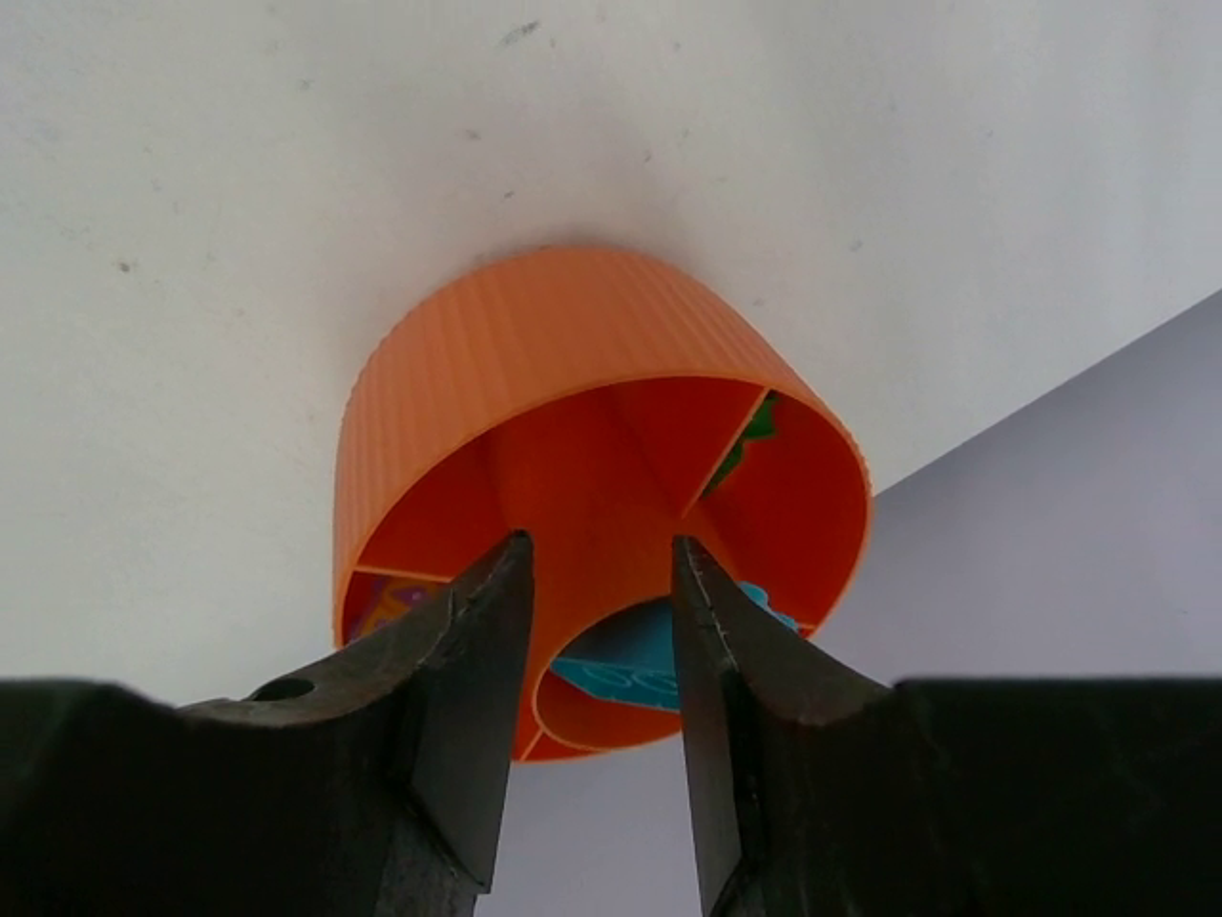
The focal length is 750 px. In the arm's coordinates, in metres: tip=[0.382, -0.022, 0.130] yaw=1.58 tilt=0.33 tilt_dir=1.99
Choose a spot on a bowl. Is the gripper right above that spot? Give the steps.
Bowl: at (552, 346)
Where the gripper would land: (499, 273)
Offset right in the image ~ 0.002 m
Offset up in the image ~ 0.017 m, ignoring height (the point only appears below the landing spot because of the viewpoint)
Image right, in the arm's axes = (cos(yaw), sin(yaw)) = (cos(1.58), sin(1.58)) = (-0.009, 1.000)
Image up, in the arm's axes = (-sin(yaw), cos(yaw)) = (-1.000, -0.009)
Move = offset right * image right + offset up * image up = 0.002 * (-0.009, 1.000) + 0.017 * (-1.000, -0.009) = (-0.017, 0.002) m
Target = tip + move = (0.382, -0.022) + (-0.017, 0.002) = (0.365, -0.020) m
Length of the move = sqrt((-0.017)**2 + 0.002**2) = 0.017 m
Lined up (within 0.02 m)? 0.017 < 0.02, so yes
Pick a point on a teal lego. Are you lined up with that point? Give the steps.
Teal lego: at (640, 665)
Where the gripper would land: (499, 273)
Offset right in the image ~ 0.007 m
Offset up in the image ~ -0.036 m
Image right, in the arm's axes = (cos(yaw), sin(yaw)) = (cos(1.58), sin(1.58)) = (-0.009, 1.000)
Image up, in the arm's axes = (-sin(yaw), cos(yaw)) = (-1.000, -0.009)
Move = offset right * image right + offset up * image up = 0.007 * (-0.009, 1.000) + (-0.036) * (-1.000, -0.009) = (0.036, 0.007) m
Target = tip + move = (0.382, -0.022) + (0.036, 0.007) = (0.418, -0.015) m
Length of the move = sqrt(0.036**2 + 0.007**2) = 0.037 m
Lined up (within 0.02 m)? 0.037 >= 0.02, so no
